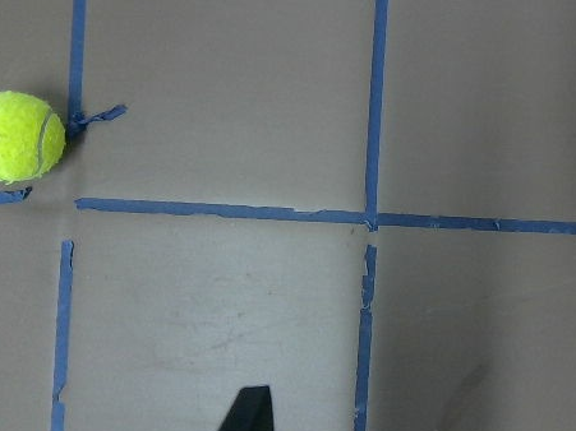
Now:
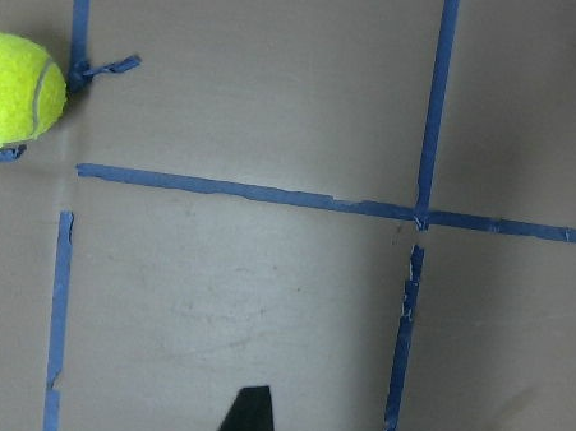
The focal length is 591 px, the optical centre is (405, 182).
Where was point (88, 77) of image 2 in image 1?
[83, 125]
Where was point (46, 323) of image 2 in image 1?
[52, 341]
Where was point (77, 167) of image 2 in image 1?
[75, 202]
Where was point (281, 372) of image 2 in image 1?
[260, 369]
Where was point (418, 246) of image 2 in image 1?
[370, 245]
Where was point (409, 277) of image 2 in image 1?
[365, 273]
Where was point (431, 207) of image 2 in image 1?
[378, 210]
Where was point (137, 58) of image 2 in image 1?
[123, 106]
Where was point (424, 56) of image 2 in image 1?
[361, 85]
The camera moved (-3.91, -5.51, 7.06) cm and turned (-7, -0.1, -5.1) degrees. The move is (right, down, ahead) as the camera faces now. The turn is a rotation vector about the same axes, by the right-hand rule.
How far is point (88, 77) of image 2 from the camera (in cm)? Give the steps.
Same point in image 1: (83, 125)
Lens distortion: small
Without the rotation = (83, 125) rotated by (7, 0.1, 5.1) degrees = (87, 22)
Shift in y = 22 - 77 = -55 px
Pixels from centre = 22 - 182 = -160 px
Depth = (focal length × move down - pixels from centre × move ahead) / shift = (591 × (-5.51) - (-160) × 7.06) / (-55) = (-3256.41 - (-1129.6)) / (-55) = -2126.81 / (-55) = 38.7 cm
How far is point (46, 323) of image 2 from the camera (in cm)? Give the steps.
Same point in image 1: (52, 341)
Lens distortion: small
Without the rotation = (52, 341) rotated by (7, 0.1, 5.1) degrees = (52, 235)
Shift in y = 235 - 323 = -88 px
Pixels from centre = 235 - 182 = 53 px
Depth = (focal length × move down - pixels from centre × move ahead) / shift = (591 × (-5.51) - 53 × 7.06) / (-88) = (-3256.41 - 374.18) / (-88) = -3630.59 / (-88) = 41.3 cm
